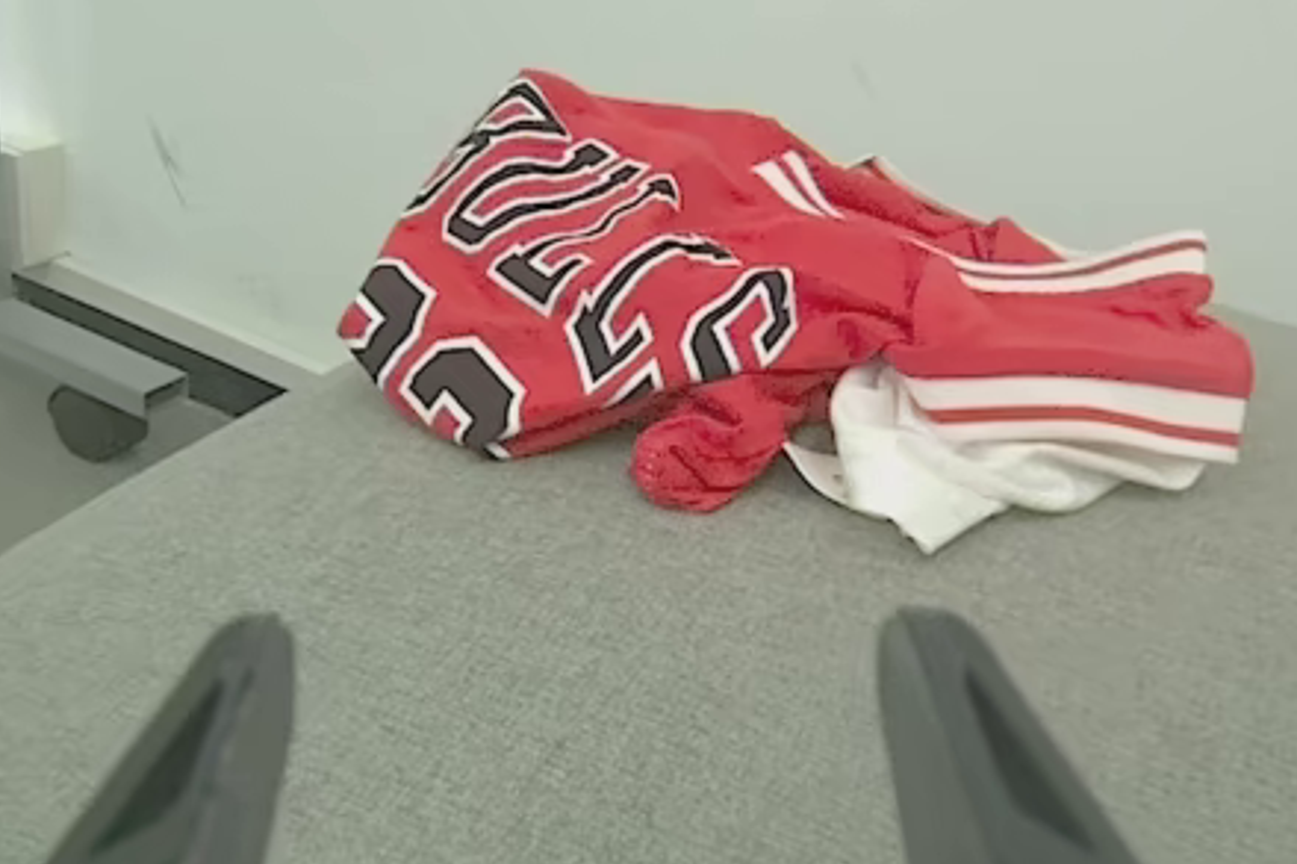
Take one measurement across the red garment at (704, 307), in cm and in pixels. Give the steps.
Real span ~ 23.4 cm
Opposite edges: (401, 224), (1234, 453)
Apparent span = sqrt((1234 - 401)**2 + (453 - 224)**2) = 864 px
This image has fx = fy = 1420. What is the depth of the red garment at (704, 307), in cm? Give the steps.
Depth = focal length * real span / apparent span = 1420 * 23.4 / 864 = 38.5 cm
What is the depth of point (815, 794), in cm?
27.5
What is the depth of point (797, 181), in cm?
44.5
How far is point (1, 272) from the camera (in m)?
0.96
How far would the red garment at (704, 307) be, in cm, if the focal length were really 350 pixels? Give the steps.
Depth = focal length * real span / apparent span = 350 * 23.4 / 864 = 9.5 cm
